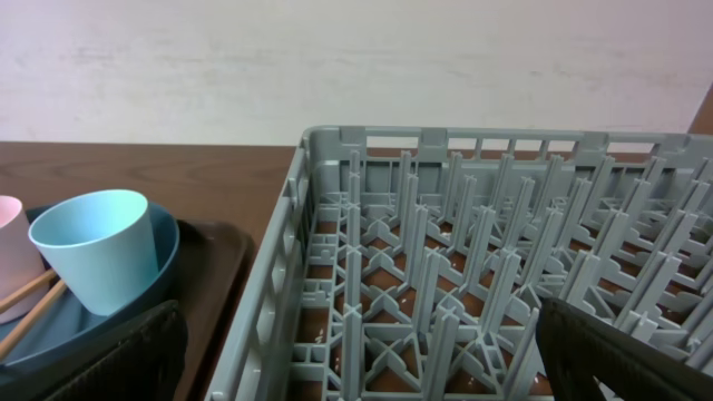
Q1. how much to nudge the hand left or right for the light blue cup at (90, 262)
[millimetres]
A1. left by 186 millimetres

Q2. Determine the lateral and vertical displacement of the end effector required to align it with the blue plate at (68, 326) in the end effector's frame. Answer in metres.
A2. left by 0.227 metres; down by 0.140 metres

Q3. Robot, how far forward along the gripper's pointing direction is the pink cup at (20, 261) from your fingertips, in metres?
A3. around 0.157 metres

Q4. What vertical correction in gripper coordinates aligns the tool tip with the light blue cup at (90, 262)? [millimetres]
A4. down by 75 millimetres

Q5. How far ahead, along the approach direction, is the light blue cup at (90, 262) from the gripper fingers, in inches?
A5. around 5.5 inches

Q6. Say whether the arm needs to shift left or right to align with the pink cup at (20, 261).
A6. left

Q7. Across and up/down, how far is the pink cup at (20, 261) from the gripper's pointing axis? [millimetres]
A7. left by 256 millimetres; down by 87 millimetres

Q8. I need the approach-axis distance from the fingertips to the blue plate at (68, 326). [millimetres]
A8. around 143 millimetres

